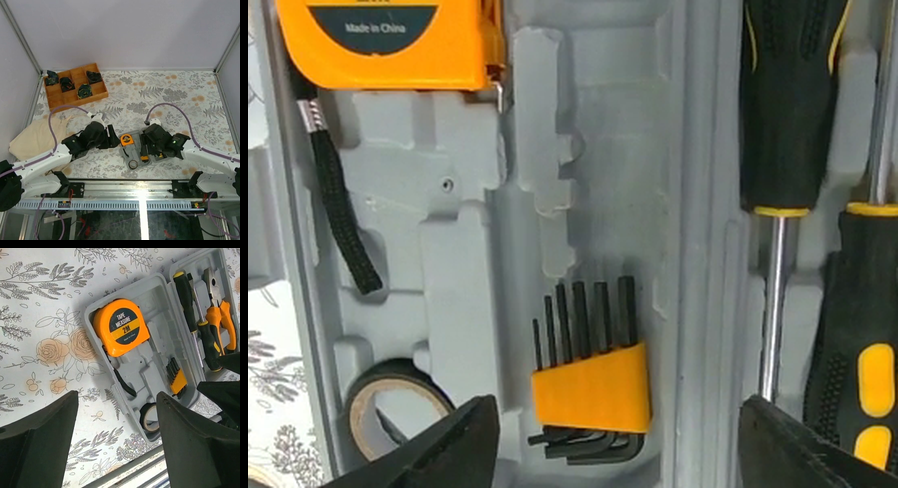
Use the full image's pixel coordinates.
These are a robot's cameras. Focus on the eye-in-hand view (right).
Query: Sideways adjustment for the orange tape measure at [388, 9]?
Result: The arm's lateral step to align the jaws with the orange tape measure at [388, 9] is 6.0 cm left.
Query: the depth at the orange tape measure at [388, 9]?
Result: Along the camera's viewing axis, the orange tape measure at [388, 9] is 16.3 cm out.
